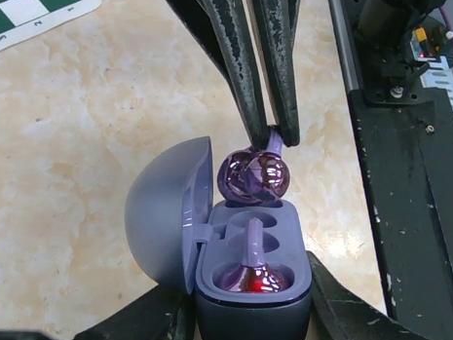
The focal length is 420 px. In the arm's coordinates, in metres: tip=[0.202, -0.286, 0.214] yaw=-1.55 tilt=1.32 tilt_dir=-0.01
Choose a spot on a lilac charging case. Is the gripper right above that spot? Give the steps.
Lilac charging case: pixel (184, 233)
Spot straight below the gripper: (253, 261)
Gap right in the picture ≈ -0.020 m
Gap up in the picture ≈ -0.014 m, after correcting for the viewing angle (in raw pixels, the point is above the landing spot)
Picture right, in the arm's axes = (cos(yaw), sin(yaw)) = (cos(-1.55), sin(-1.55)) = (0.021, -1.000)
Picture up, in the arm's axes = (-sin(yaw), cos(yaw)) = (1.000, 0.021)
Move = gap right × picture right + gap up × picture up = -0.020 × (0.021, -1.000) + (-0.014) × (1.000, 0.021) = (-0.014, 0.020) m
Goal = tip + move = (0.202, -0.286) + (-0.014, 0.020) = (0.188, -0.266) m
Length of the move = √((-0.014)² + 0.020²) = 0.024 m
Lined up (within 0.02 m)? 0.024 ≥ 0.02, so no
